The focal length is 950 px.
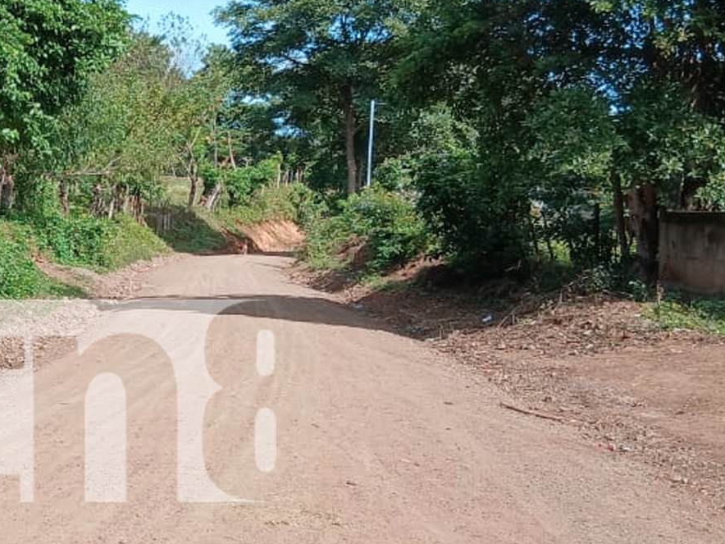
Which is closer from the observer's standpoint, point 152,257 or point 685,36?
point 685,36

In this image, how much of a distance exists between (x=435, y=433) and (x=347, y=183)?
37.7 metres

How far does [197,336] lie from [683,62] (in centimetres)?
883

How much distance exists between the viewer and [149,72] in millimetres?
39308

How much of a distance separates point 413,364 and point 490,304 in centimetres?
588

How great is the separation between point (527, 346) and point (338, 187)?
35234 millimetres

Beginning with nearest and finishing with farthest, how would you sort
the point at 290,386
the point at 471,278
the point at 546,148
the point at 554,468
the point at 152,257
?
the point at 554,468
the point at 290,386
the point at 546,148
the point at 471,278
the point at 152,257

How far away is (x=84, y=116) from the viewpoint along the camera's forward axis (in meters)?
23.3

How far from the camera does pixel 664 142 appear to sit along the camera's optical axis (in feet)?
46.7

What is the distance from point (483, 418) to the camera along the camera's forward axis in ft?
31.2

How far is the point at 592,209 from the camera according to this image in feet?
61.5

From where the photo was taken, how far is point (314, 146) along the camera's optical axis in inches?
1913

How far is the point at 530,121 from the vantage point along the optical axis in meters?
14.7

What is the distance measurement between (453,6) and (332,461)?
11.0m

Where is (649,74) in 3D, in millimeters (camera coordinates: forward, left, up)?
(15700, -4574, 3165)

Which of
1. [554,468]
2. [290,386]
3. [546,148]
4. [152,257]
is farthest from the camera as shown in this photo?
[152,257]

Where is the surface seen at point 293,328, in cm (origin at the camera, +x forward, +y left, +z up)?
(1552, 113, -92)

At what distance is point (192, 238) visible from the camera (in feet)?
159

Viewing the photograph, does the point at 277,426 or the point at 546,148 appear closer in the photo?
the point at 277,426

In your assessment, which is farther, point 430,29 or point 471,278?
point 471,278

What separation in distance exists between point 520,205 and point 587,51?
14.4 ft

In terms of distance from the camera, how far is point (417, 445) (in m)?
8.14

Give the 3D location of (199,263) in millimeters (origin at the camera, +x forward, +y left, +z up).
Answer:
(35471, 6115, 307)
